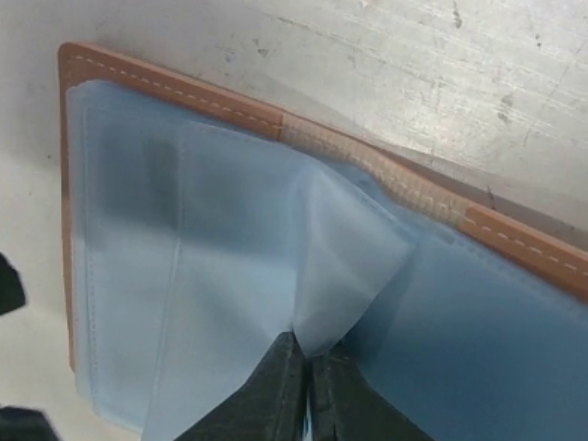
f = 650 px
sensor-to-point 323,220 distance: 5.1 inches
point 228,316 or point 311,244 farther away: point 228,316
depth to point 494,413: 4.8 inches
dist point 142,48 to point 41,398: 5.7 inches
